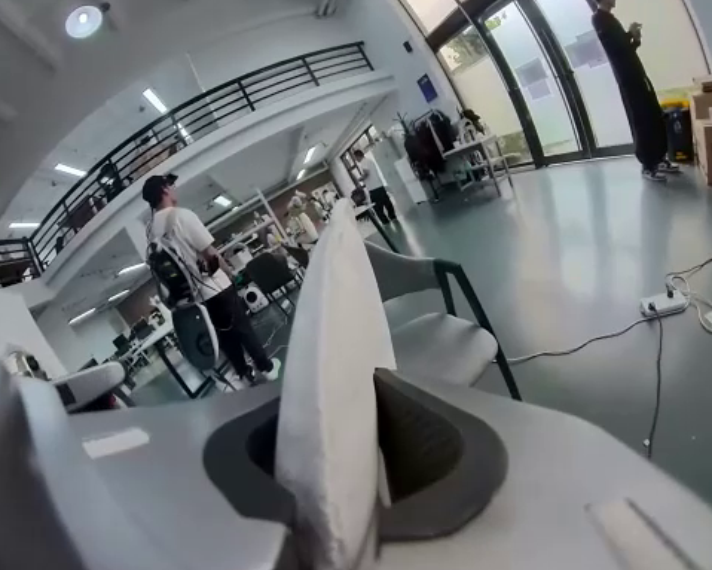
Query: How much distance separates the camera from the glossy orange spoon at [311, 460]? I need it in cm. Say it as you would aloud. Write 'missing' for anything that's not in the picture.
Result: missing
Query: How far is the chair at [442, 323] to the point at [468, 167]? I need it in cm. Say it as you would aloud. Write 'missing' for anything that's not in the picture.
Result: two hundred ninety-six centimetres
